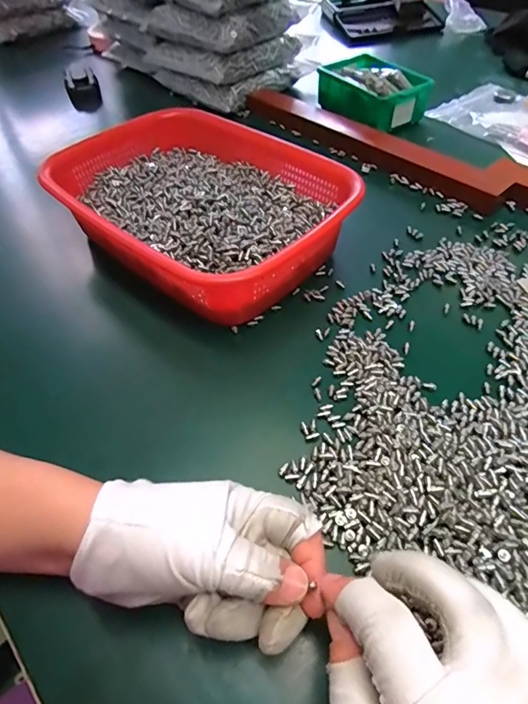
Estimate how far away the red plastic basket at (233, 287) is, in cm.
42.7
